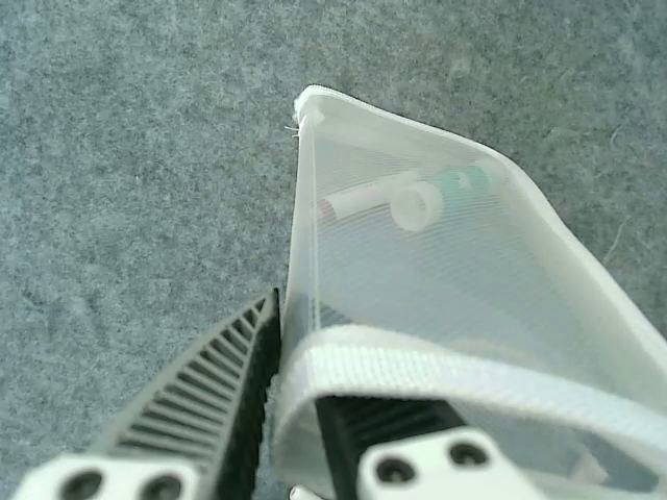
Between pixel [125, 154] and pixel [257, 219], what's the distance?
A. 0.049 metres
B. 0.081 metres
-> B. 0.081 metres
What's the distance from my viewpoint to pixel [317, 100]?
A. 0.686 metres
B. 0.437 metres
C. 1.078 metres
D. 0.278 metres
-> D. 0.278 metres
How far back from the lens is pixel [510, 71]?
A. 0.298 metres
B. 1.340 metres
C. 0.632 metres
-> A. 0.298 metres
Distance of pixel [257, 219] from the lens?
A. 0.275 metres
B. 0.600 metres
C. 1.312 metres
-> A. 0.275 metres
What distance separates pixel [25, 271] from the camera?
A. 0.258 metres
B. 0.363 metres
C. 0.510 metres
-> A. 0.258 metres
